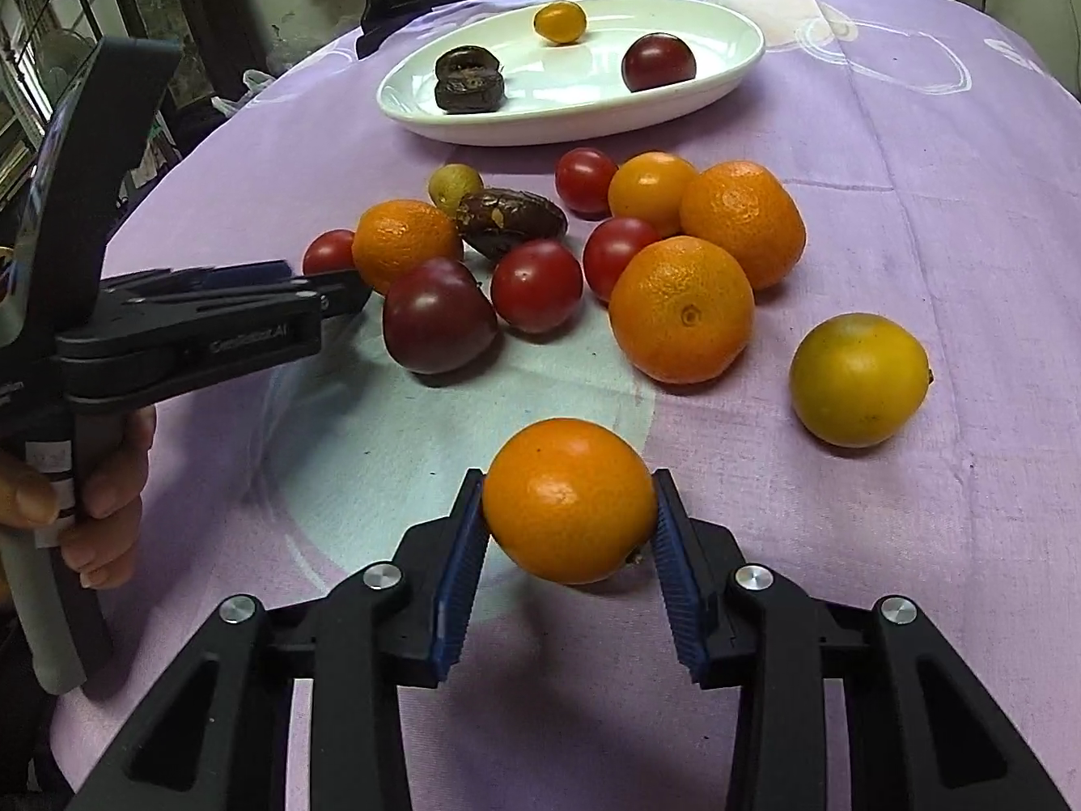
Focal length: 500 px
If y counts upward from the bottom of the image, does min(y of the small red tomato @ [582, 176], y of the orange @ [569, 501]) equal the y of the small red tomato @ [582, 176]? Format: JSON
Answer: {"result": "no"}
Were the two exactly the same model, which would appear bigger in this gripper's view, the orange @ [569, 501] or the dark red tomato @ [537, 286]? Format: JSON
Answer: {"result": "the orange"}
